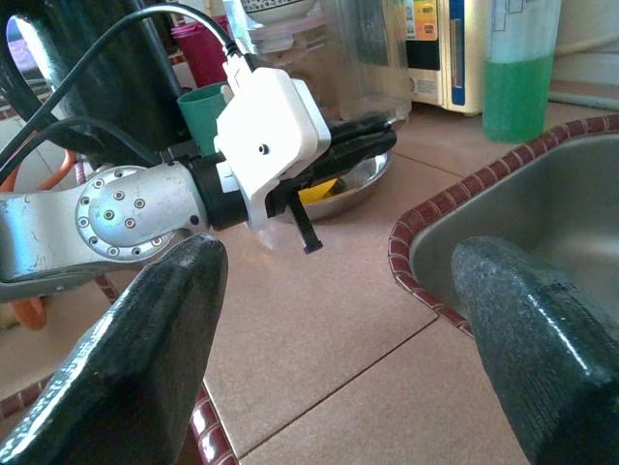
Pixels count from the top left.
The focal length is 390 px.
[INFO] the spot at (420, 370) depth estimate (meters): 0.22
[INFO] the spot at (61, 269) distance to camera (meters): 0.20
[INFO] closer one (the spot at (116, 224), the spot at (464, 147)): spot at (116, 224)
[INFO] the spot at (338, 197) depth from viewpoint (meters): 0.35
